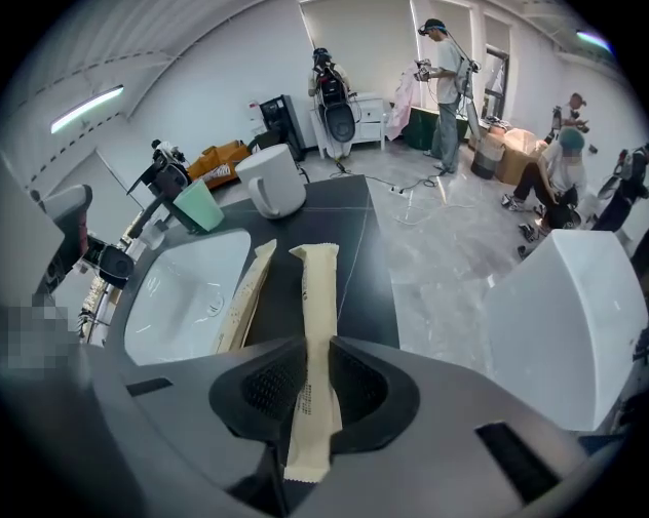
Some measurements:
Q1. At which pixel can you see the white mug, and how far away, in centimeters?
A1. (273, 181), 18 cm

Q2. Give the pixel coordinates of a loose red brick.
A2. I don't see any loose red brick in this image.

Q3. Where in the image do you see a black worktop, and how far from the camera (in centimeters)?
A3. (361, 263), 16 cm

Q4. What distance separates pixel (271, 141) from pixel (249, 225) (centimeters)? Round it. Use a full sentence.
A4. Measured in 3D, the distance from pixel (271, 141) to pixel (249, 225) is 221 cm.

